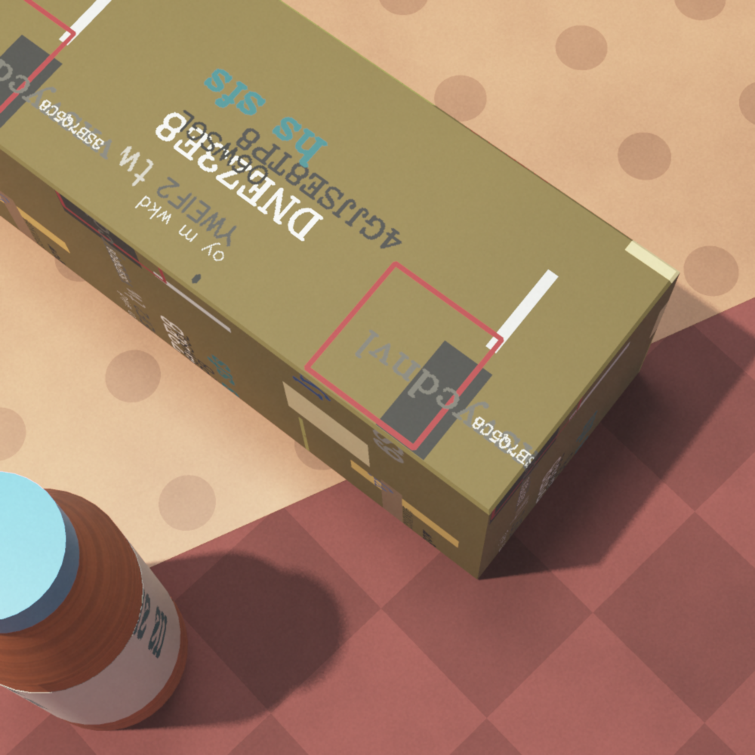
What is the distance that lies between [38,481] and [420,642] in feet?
0.383

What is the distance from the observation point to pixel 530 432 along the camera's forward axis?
0.357 metres

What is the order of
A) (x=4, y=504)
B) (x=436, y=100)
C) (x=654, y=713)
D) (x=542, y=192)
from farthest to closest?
(x=436, y=100) > (x=654, y=713) > (x=542, y=192) > (x=4, y=504)

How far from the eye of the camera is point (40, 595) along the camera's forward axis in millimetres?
296

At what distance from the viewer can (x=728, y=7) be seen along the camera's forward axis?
0.478 meters

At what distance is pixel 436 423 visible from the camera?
1.176ft

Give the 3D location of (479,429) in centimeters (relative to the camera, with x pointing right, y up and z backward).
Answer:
(2.4, -1.2, -35.8)

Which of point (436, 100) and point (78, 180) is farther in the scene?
point (436, 100)

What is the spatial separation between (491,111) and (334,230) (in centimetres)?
11.2

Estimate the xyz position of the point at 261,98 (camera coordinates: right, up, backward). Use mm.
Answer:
(-29, 71, -388)

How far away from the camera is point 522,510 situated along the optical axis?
405 mm

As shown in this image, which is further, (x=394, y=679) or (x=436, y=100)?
(x=436, y=100)

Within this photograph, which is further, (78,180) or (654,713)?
(654,713)

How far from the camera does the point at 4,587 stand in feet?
0.973

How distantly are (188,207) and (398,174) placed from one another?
0.053m

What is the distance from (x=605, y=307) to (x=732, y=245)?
100 millimetres

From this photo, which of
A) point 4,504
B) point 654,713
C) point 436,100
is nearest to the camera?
point 4,504

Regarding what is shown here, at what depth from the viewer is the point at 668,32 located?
1.559 feet

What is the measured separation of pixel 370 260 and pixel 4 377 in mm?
130

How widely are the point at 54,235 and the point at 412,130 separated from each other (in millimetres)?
110

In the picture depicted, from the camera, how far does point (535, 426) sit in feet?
1.173

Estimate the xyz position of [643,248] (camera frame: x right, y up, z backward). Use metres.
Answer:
(0.065, 0.031, -0.372)

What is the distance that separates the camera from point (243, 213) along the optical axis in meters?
0.378
